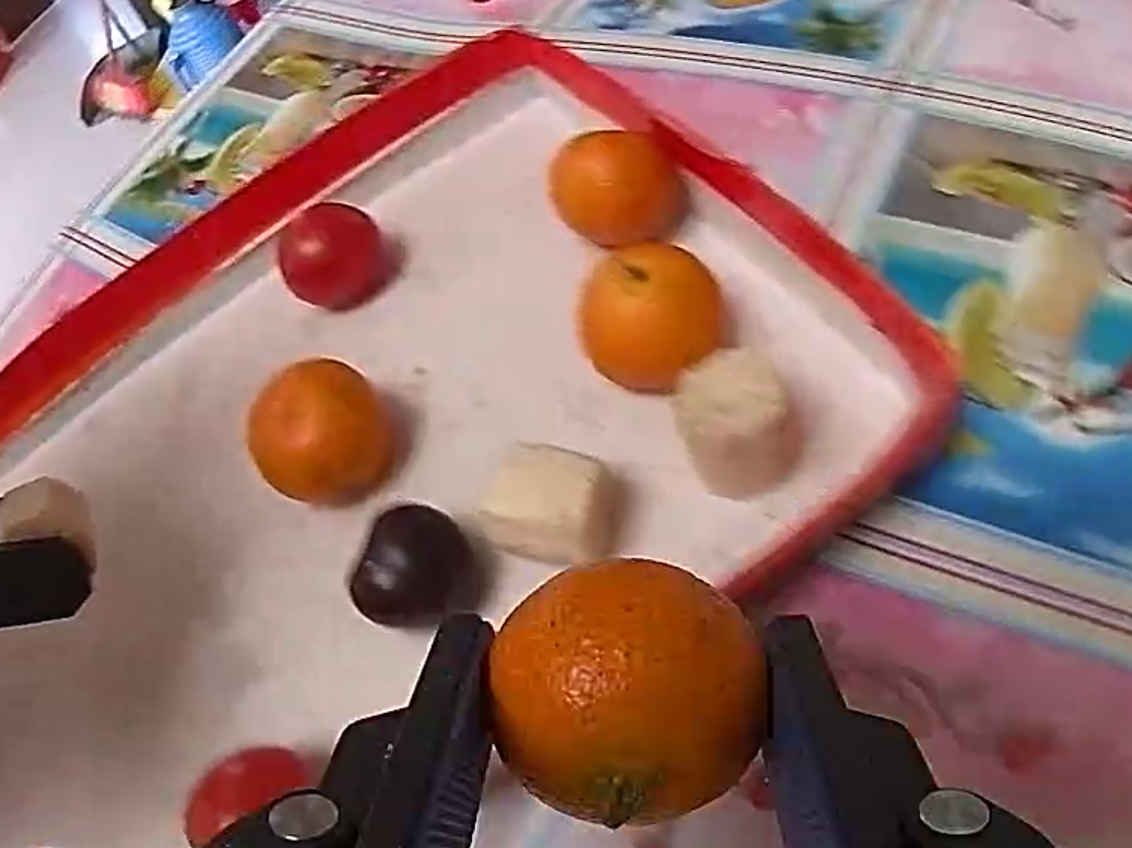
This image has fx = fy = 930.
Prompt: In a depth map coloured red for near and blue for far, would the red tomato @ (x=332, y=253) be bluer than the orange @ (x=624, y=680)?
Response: yes

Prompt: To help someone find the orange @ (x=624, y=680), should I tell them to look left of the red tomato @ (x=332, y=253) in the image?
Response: no

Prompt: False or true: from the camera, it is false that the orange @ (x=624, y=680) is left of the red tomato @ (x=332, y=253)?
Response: true

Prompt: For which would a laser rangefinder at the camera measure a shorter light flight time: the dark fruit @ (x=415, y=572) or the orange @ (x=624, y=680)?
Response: the orange

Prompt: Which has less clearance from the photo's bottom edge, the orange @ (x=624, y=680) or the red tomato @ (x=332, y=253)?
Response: the orange

